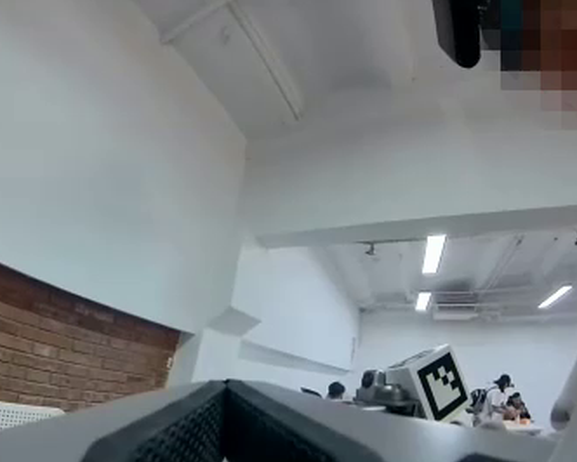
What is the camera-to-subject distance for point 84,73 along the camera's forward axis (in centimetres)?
91.3

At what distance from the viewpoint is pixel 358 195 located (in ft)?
5.356

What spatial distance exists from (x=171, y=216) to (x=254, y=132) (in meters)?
1.241

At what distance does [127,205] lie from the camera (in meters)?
1.102

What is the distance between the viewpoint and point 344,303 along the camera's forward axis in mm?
4881

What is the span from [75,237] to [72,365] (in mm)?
606

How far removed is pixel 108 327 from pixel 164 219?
64.8cm

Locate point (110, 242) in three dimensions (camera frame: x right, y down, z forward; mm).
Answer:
(-788, 40, 991)

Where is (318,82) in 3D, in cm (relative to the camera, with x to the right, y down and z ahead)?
(27.2, -116.4, 197.6)

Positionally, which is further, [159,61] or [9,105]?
[159,61]

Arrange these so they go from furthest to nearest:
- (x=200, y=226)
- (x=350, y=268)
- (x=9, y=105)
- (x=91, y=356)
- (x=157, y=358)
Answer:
(x=350, y=268) > (x=200, y=226) > (x=157, y=358) > (x=91, y=356) > (x=9, y=105)

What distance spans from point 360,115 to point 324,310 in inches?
105.87

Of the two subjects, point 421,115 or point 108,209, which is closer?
point 108,209

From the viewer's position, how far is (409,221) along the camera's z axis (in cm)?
148.1

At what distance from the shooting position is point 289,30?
1.601 m

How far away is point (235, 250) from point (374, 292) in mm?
4364

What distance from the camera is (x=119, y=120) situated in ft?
3.587

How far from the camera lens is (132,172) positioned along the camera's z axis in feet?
3.777

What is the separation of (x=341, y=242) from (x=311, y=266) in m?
1.713

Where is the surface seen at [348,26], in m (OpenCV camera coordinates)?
(0.456, -1.361, 1.570)

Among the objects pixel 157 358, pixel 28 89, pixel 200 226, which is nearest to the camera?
pixel 28 89

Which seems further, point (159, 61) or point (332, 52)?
point (332, 52)

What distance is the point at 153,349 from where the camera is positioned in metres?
1.276
